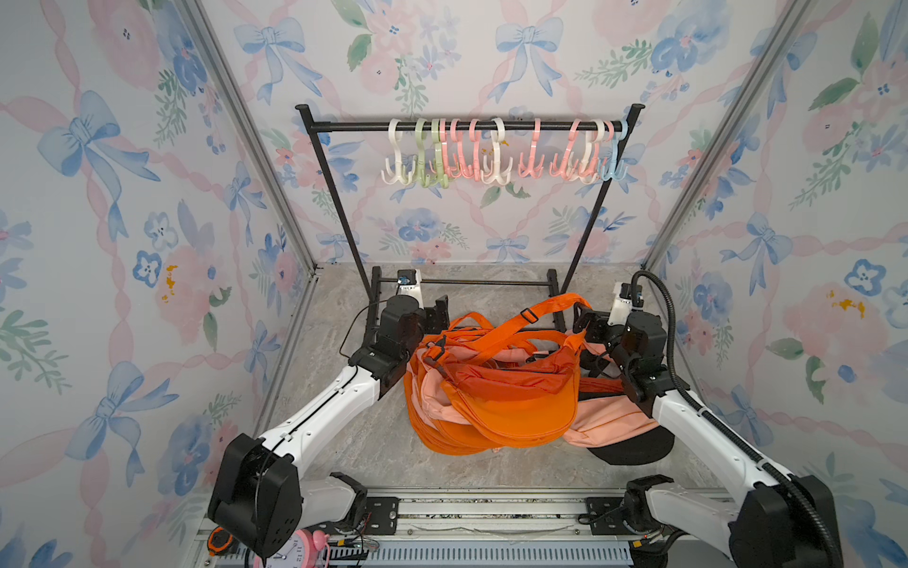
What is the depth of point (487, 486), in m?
0.81
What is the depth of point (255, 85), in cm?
82.4
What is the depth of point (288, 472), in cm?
42.2
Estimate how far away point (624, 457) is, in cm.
73.5
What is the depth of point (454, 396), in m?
0.76
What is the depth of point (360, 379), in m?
0.56
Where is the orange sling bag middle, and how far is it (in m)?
(438, 439), 0.832 m
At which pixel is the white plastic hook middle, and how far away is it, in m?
(497, 128), 0.665 m
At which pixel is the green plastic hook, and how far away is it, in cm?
(421, 127), 66.4 cm
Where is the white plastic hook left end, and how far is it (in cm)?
(402, 174), 73.5 cm
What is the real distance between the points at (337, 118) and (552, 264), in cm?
79.6
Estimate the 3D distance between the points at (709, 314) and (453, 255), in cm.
78.9
